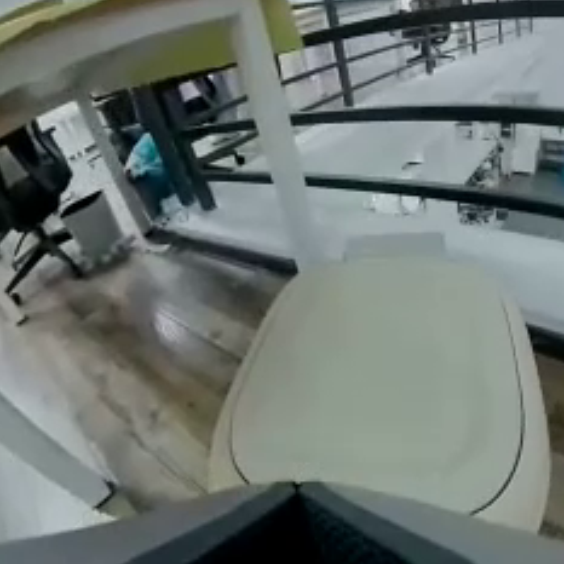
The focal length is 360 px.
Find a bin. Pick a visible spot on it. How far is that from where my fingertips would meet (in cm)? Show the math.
Where the fingertips would meet: at (273, 478), depth: about 10.7 cm
Bin: at (395, 378), depth: about 23.6 cm
Forward = object depth - fingertip depth = 23.6 - 10.7 = 12.9 cm
Right of the fingertips: about 7.4 cm
Down from the fingertips: about -0.5 cm
Total distance = sqrt(forward^2 + right^2 + down^2) = sqrt(12.9^2 + 7.4^2 + (-0.5)^2) = 14.9 cm
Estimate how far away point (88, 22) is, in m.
0.370
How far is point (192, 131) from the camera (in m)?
1.180
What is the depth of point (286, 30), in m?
0.590
